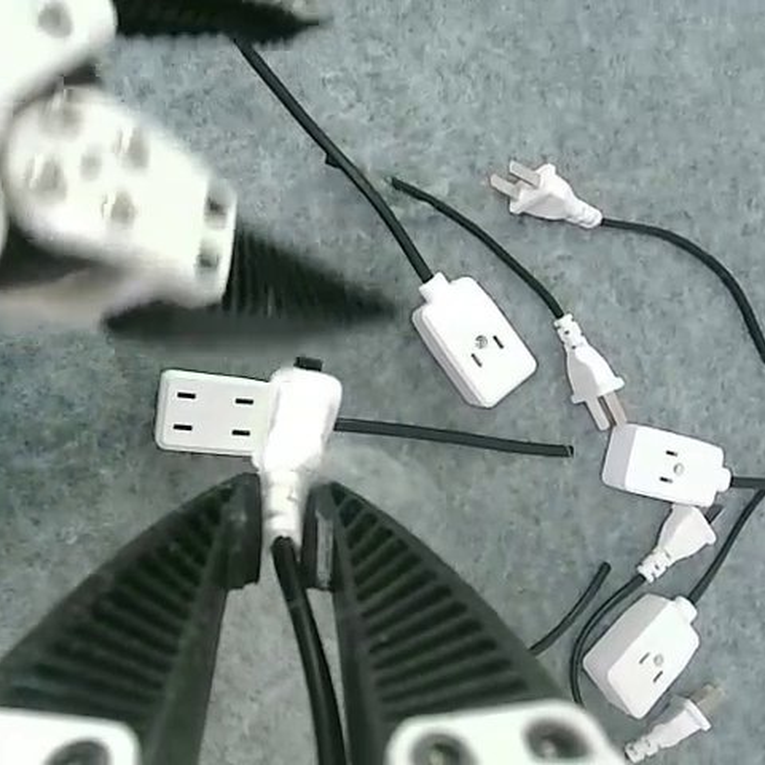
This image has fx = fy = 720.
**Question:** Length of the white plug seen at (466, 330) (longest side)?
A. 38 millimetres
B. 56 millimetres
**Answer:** B.

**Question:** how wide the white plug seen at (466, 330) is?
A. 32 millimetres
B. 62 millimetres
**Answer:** A.

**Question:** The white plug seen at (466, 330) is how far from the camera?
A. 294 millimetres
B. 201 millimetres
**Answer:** A.

